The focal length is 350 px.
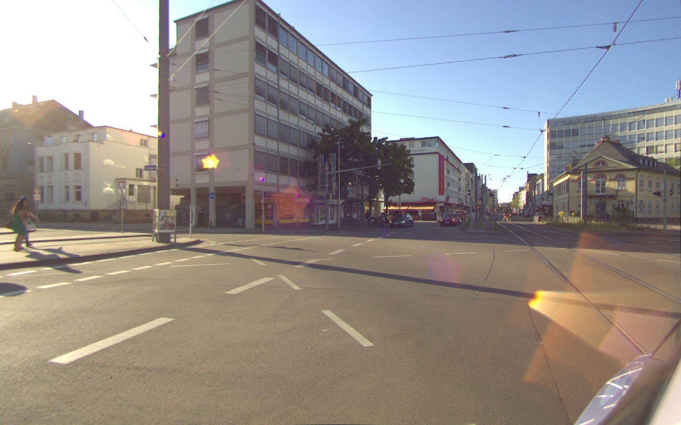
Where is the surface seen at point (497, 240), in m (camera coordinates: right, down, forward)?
(8.24, 1.56, 17.92)

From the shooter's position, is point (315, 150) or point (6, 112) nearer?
point (315, 150)

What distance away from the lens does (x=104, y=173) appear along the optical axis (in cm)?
4291

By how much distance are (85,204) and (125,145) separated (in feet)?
28.7

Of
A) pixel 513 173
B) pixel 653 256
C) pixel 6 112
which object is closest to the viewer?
pixel 653 256

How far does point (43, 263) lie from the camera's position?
9237mm

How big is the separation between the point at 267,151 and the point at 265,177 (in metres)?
2.31

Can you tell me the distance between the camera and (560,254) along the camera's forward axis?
12287 mm

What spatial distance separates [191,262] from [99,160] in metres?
41.4

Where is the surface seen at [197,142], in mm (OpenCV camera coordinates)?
(-13089, -5999, 33211)

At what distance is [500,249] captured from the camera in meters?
13.8

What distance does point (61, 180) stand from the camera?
42.2 metres

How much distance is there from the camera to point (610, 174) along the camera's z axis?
6201 cm

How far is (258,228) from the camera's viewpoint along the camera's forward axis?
1197 inches

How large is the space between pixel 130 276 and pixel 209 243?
25.3 feet

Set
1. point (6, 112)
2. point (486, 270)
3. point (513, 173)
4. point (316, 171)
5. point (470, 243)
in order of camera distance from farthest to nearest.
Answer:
1. point (6, 112)
2. point (513, 173)
3. point (316, 171)
4. point (470, 243)
5. point (486, 270)

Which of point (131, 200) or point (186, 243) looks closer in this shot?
point (186, 243)

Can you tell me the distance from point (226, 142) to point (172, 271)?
82.3ft

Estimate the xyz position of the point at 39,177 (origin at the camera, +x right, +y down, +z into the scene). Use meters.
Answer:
(-37.83, -3.74, 44.91)

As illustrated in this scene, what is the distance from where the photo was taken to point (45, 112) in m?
55.2

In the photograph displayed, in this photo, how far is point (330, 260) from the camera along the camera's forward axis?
10.3 metres

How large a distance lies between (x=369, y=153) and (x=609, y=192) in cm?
5140

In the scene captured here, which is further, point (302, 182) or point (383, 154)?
point (383, 154)
